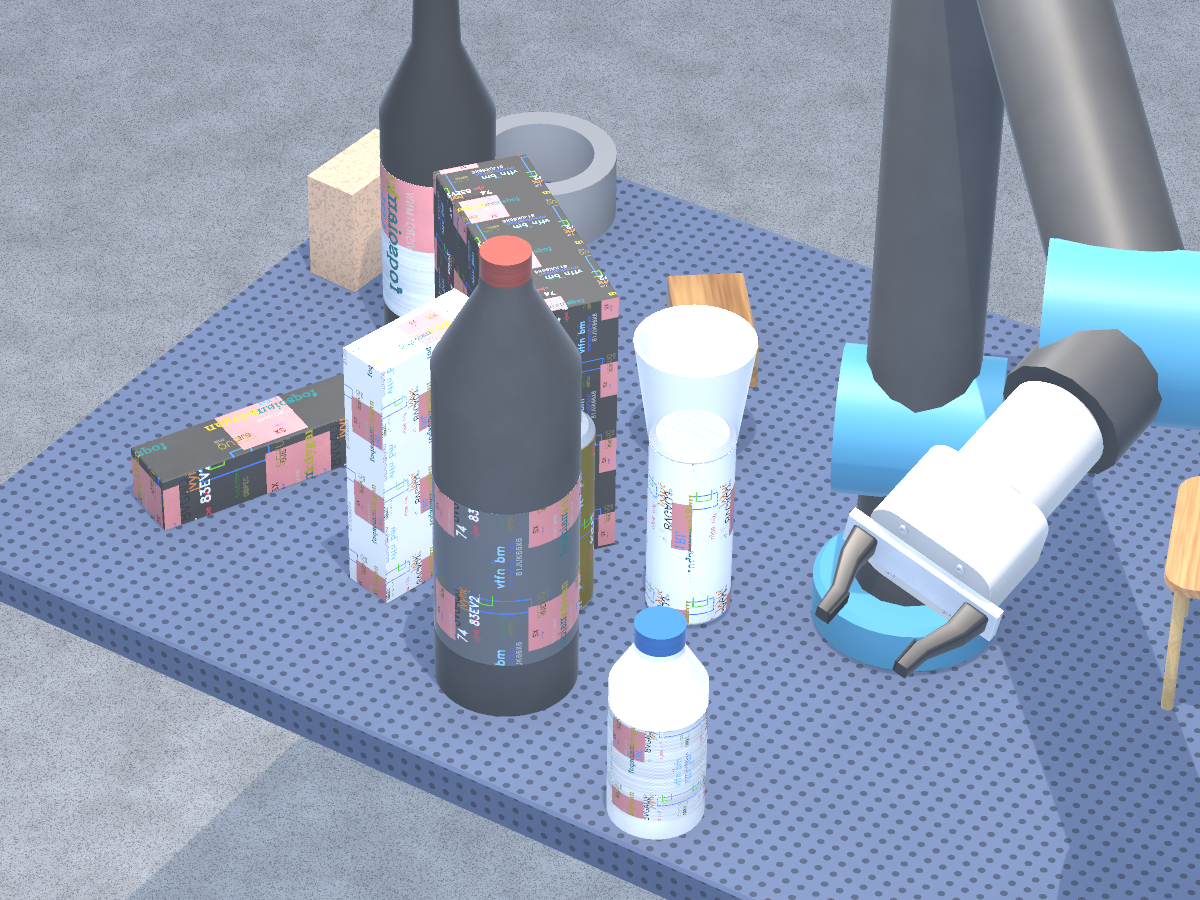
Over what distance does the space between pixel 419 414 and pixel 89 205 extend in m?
1.896

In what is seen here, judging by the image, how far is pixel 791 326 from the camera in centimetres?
288.0

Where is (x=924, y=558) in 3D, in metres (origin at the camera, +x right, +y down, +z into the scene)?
(0.157, 0.053, 2.050)

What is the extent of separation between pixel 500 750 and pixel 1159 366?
0.582m

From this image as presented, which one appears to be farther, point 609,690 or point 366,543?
point 366,543

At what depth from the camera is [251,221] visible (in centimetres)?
438.8

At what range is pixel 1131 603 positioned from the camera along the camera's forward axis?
2.647m

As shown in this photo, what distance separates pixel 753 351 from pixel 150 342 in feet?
5.254

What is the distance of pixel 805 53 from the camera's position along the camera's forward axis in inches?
183.57

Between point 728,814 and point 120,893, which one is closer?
point 728,814

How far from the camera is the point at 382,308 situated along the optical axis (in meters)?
2.891

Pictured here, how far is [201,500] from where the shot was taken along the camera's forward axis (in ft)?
8.844

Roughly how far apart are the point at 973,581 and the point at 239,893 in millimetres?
1648

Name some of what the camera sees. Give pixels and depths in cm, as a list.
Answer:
- cup (695, 362): 276.8 cm
- bottle (657, 730): 241.7 cm

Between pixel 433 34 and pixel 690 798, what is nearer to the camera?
pixel 690 798

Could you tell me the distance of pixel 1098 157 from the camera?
2.162 meters

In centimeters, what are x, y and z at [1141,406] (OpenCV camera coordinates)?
(27.0, -2.2, 210.7)

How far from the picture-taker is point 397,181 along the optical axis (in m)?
2.749
